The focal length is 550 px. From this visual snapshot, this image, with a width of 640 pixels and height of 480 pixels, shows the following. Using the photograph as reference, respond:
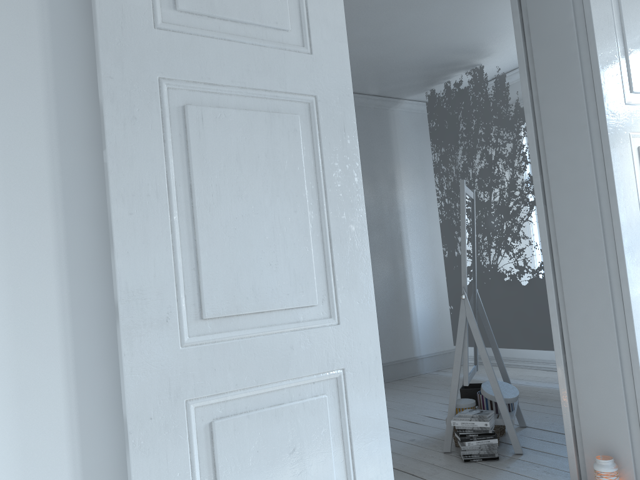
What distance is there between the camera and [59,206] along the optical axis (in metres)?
1.17

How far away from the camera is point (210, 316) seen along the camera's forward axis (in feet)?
4.09

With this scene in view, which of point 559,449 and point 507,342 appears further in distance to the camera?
point 507,342

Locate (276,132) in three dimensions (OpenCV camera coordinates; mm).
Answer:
(-109, -294, 1390)

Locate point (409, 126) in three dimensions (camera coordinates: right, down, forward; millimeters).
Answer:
(944, -1310, 5872)

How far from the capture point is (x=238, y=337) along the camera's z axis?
4.20ft

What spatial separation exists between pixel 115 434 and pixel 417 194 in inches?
196

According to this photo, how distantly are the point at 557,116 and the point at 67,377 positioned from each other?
7.14 ft

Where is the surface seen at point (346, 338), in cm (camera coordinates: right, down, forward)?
(7, 23, 144)

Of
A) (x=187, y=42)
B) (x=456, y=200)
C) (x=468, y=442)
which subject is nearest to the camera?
(x=187, y=42)

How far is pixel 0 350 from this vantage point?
42.8 inches

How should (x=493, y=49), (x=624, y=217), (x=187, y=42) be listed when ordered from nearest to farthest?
1. (x=187, y=42)
2. (x=624, y=217)
3. (x=493, y=49)

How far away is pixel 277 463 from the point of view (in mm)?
1296

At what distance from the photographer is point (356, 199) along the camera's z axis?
1502 millimetres

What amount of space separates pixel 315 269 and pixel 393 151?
177 inches

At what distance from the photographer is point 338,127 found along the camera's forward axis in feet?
4.91

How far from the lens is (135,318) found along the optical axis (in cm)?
116

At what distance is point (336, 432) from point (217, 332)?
0.41 metres

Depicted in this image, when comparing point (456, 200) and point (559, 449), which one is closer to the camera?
point (559, 449)

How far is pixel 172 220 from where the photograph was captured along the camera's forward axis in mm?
1226

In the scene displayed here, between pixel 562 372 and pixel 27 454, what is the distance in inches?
84.4

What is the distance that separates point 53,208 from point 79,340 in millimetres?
284

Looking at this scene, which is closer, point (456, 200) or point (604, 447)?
point (604, 447)
